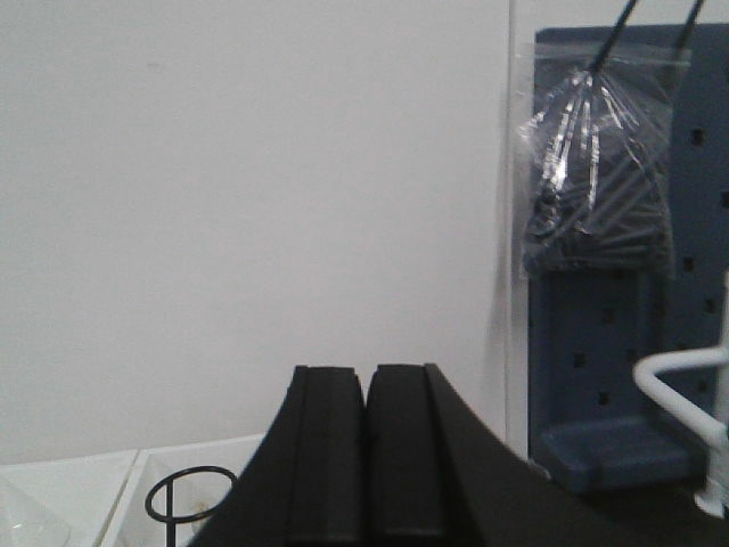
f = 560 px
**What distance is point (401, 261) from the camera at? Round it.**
68cm.

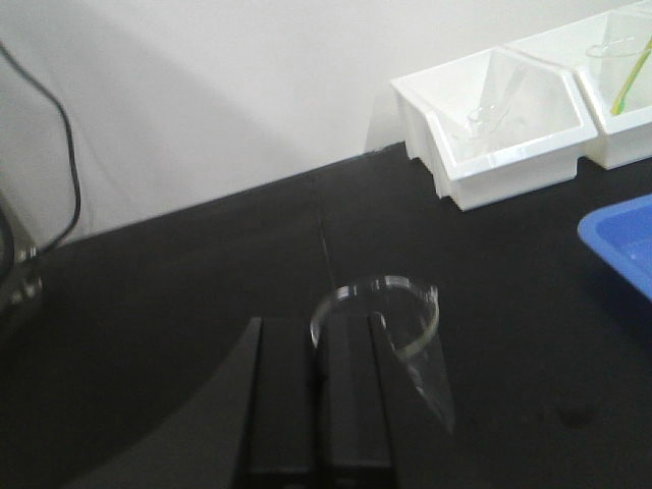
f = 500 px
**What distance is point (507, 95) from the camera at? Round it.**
63cm.

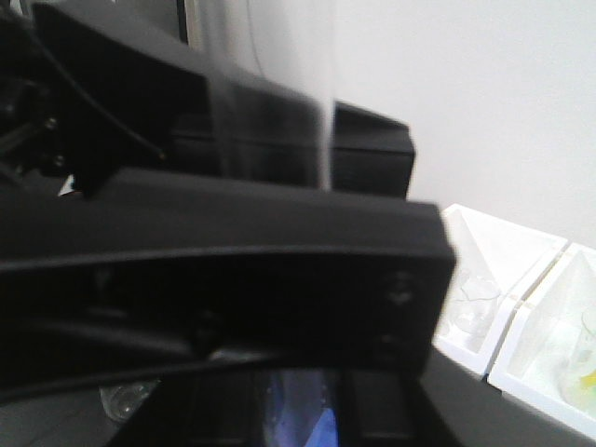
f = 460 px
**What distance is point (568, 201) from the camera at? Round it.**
62cm.

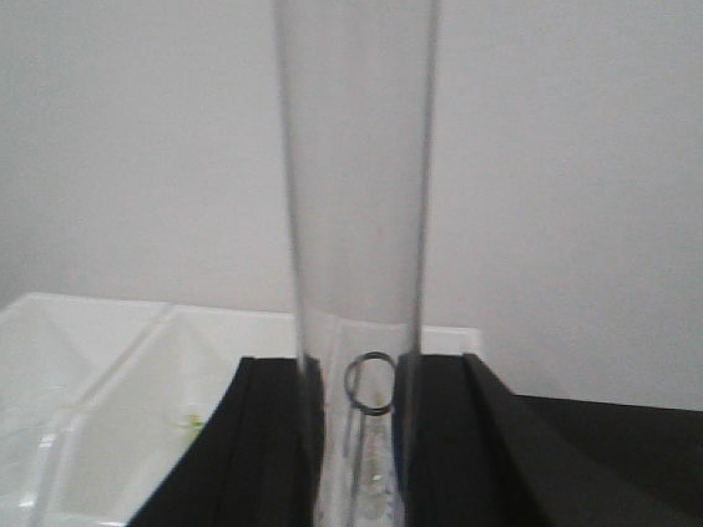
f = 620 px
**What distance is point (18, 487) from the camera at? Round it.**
53cm.

